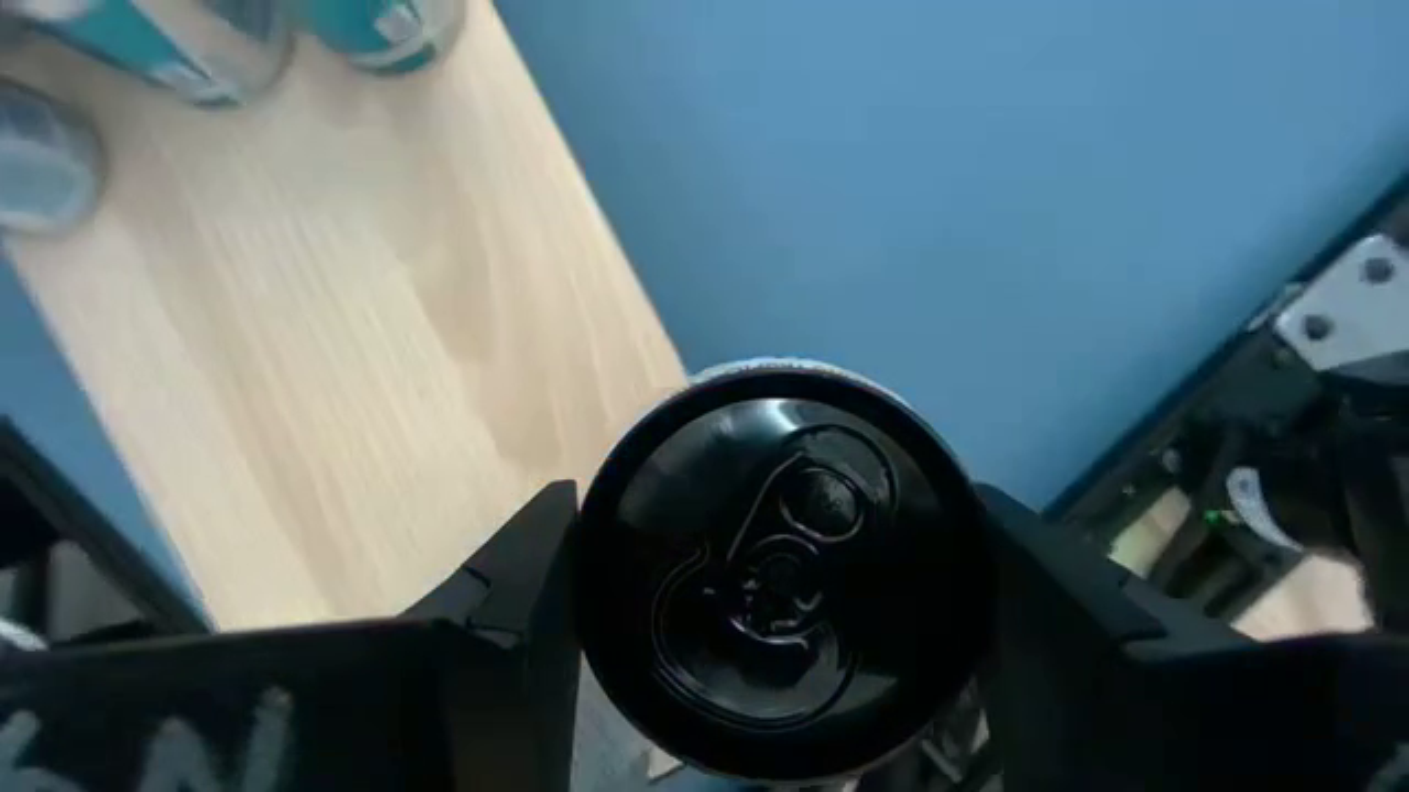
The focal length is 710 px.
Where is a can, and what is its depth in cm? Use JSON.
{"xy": [388, 34], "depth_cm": 22.5}
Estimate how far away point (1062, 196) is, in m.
0.28
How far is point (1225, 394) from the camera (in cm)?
23.9
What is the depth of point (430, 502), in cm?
24.3
